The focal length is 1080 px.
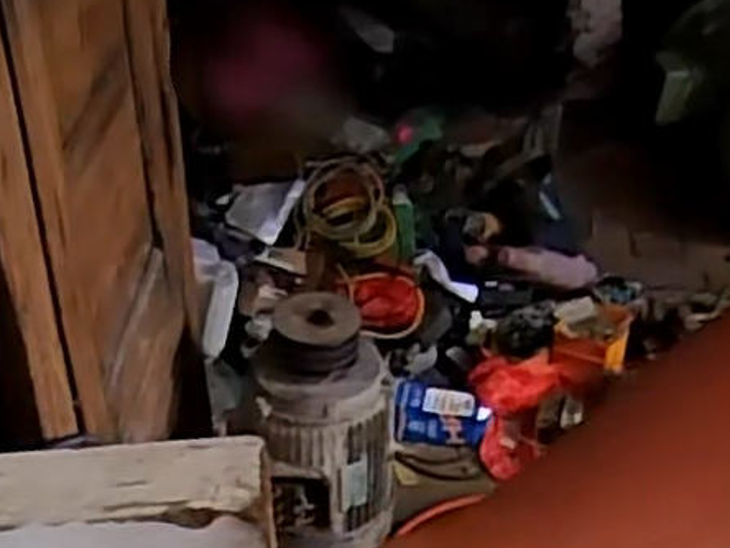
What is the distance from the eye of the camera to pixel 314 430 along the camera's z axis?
1.285 m

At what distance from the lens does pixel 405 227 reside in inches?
63.11

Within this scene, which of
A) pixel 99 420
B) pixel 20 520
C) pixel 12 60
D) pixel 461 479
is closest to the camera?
pixel 20 520

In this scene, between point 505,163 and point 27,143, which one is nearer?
point 27,143

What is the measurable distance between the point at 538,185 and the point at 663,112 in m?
0.221

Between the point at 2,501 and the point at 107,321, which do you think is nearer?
the point at 2,501

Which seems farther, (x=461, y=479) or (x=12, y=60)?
(x=461, y=479)

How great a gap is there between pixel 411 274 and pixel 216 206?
0.301 meters

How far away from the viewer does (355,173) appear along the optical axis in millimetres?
1570

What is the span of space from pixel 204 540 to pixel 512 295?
1146 millimetres

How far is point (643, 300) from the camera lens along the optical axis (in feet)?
5.296

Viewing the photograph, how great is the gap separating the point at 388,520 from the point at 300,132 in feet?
1.804

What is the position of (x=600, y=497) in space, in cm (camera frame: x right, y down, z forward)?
(6.0, 5.8, 28.6)

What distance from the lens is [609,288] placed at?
1649mm

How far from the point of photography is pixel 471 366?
162.5 cm

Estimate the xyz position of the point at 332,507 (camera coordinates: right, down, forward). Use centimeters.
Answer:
(-4.1, 29.2, 133.8)

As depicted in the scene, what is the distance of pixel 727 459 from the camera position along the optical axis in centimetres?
29.0

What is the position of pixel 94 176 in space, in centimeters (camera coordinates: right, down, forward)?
(-25.2, -9.0, 99.4)

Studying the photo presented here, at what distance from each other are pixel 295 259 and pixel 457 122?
33.4 centimetres

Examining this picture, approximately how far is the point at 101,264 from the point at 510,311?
2.498 feet

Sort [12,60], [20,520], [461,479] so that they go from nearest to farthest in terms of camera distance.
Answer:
[20,520] < [12,60] < [461,479]

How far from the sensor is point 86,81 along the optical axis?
95.1 cm

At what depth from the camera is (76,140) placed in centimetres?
96.0
